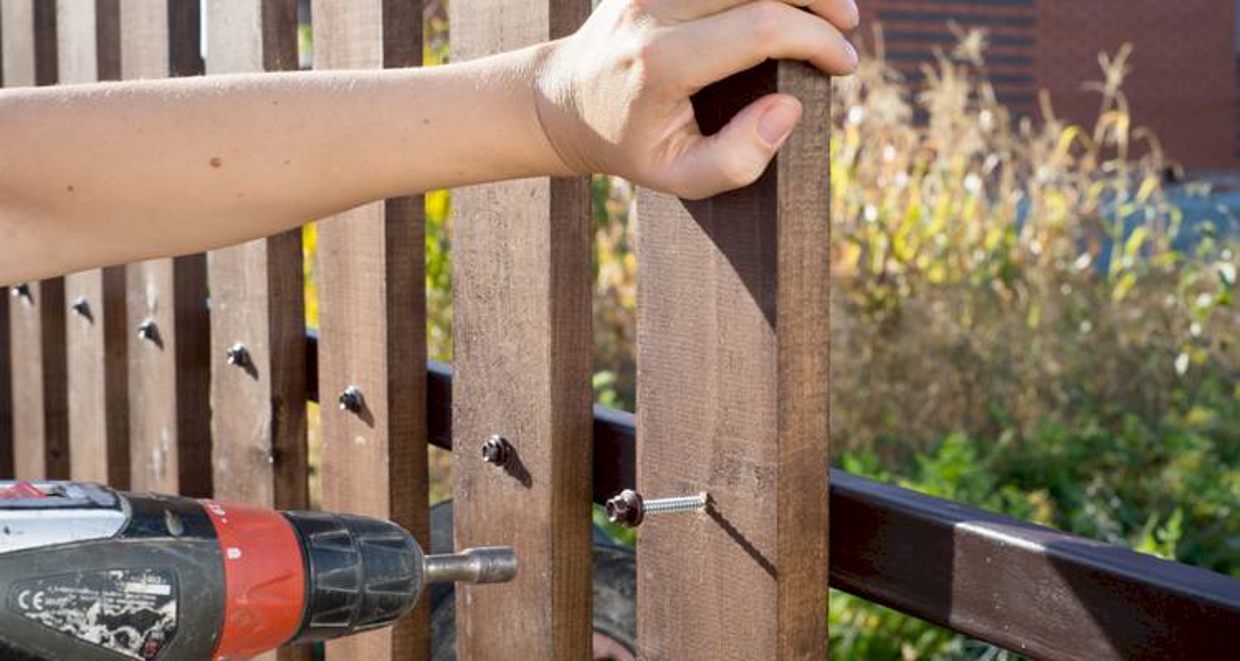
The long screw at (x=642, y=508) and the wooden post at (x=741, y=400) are 6.2 cm apart.
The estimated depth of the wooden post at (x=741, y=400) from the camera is 102.6 cm.
